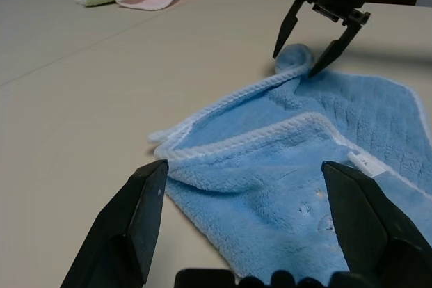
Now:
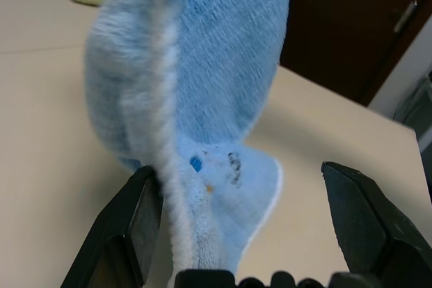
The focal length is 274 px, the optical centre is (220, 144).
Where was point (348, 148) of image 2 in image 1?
[391, 48]
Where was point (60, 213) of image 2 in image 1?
[133, 157]
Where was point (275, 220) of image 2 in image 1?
hidden
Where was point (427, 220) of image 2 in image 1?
out of view
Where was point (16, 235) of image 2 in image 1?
[107, 176]
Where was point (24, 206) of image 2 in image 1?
[106, 157]
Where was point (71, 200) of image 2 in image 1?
[139, 147]
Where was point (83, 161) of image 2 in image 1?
[139, 118]
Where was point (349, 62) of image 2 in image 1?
out of view
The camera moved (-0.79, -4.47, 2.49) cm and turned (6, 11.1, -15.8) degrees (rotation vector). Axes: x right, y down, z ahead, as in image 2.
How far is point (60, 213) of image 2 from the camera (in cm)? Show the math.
In image 1: (133, 157)
Lens distortion: small
With the camera's turn undone = (133, 157) rotated by (-6, -11.1, 15.8) degrees = (65, 154)
Disparity in y = 154 − 213 = -59 px
Pixels from centre = 154 − 144 = 10 px
Depth = (focal length × move down − pixels from centre × move ahead) / disparity = (274 × (-4.47) − 10 × 2.49) / (-59) = (-1224.78 − 24.9) / (-59) = -1249.68 / (-59) = 21.2 cm
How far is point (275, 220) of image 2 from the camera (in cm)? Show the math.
In image 1: hidden, so can't triangulate
Depth by eye ≈ 27.6 cm
